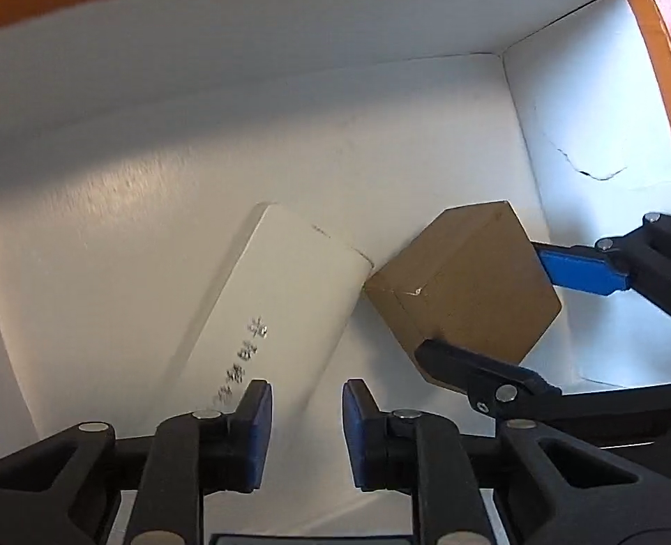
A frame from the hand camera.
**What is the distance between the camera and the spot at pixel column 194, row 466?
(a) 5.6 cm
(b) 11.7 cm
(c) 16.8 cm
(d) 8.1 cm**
d

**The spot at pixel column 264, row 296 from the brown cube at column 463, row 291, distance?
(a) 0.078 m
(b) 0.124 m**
a

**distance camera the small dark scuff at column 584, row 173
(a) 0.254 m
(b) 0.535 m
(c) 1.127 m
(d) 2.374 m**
a

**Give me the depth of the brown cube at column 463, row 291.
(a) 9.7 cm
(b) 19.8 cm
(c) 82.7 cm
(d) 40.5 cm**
b

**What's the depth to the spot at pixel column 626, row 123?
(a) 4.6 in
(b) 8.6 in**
b

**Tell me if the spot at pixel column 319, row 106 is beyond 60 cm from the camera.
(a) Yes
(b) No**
b

